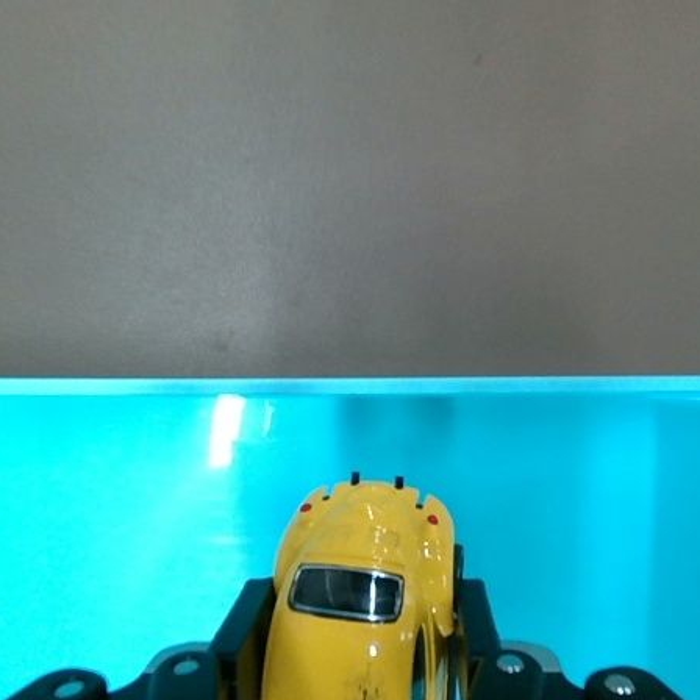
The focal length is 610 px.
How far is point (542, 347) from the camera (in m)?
0.26
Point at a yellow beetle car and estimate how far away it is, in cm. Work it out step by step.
Location: (364, 617)
Opposite edges: (274, 611), (452, 616)
Span in pixels = sqrt((452 - 274)^2 + (616 - 611)^2) = 178 px
True span: about 4.1 cm
Distance = focal length * true span / span in pixels = 610 * 4.1 / 178 = 14.1 cm
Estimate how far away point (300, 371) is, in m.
0.25
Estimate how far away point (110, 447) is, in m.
0.24
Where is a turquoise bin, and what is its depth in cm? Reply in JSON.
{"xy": [85, 516], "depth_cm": 23.9}
